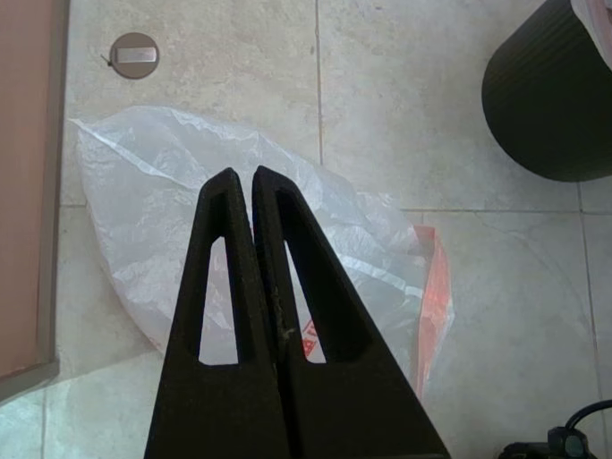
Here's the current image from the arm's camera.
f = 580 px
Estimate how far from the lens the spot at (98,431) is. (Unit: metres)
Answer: 0.597
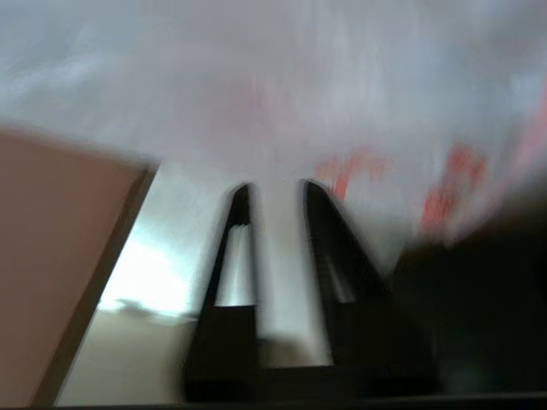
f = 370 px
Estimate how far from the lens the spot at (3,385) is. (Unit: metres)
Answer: 0.291
